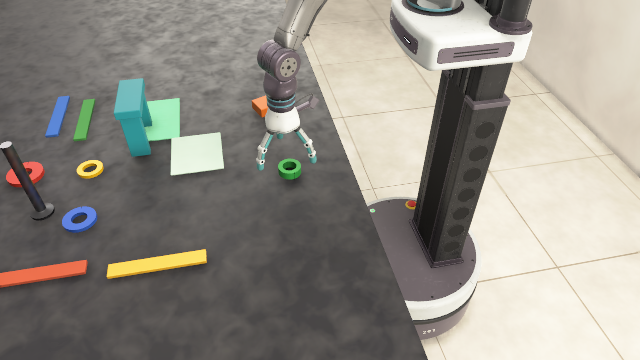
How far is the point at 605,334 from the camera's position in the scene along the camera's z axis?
175.0cm

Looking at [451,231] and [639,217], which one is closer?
[451,231]

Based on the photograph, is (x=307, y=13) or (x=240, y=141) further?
(x=240, y=141)

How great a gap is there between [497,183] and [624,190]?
1.948ft

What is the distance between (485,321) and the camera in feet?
5.863

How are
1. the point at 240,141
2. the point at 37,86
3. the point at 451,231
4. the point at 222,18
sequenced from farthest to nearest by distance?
the point at 222,18, the point at 451,231, the point at 37,86, the point at 240,141

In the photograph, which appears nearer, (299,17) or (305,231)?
(299,17)

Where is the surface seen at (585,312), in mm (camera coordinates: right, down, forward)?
(994, 496, 1817)

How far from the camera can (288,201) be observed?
104.3 centimetres

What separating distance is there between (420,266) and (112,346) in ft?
3.657

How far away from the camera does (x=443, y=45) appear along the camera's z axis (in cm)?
101.2

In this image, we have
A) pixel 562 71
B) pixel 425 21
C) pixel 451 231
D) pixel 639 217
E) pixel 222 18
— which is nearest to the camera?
pixel 425 21

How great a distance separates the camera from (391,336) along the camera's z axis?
31.82 inches

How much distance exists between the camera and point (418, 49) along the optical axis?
1.053m

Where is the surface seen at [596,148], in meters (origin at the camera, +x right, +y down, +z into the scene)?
(1.450, -0.165, 2.545)

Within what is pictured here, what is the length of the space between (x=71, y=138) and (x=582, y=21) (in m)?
2.575

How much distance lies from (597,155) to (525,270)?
947mm

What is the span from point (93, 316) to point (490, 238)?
1.679m

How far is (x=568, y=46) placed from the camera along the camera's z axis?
273.8cm

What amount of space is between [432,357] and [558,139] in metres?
1.525

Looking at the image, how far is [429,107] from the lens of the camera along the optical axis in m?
2.821

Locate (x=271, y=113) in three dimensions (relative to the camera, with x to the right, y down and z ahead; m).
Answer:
(-0.099, -0.136, 0.994)

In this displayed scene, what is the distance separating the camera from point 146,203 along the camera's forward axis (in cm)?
103.6
